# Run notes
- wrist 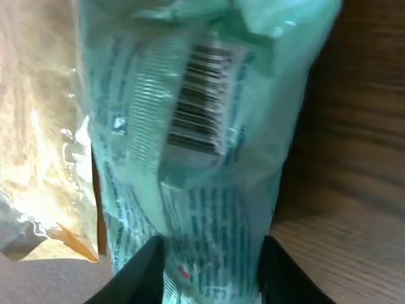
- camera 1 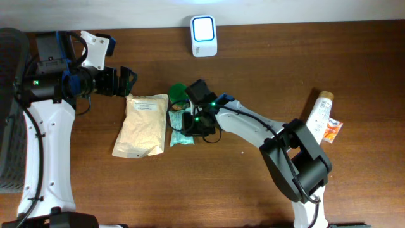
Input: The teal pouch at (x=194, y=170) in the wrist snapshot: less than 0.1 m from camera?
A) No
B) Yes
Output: B
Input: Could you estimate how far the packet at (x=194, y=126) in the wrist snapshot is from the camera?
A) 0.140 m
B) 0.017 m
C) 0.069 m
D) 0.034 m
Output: C
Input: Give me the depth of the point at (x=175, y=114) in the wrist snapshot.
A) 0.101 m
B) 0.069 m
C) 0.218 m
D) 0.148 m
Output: B
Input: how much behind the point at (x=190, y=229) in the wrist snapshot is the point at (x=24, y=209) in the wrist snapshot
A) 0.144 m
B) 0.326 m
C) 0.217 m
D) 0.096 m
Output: D
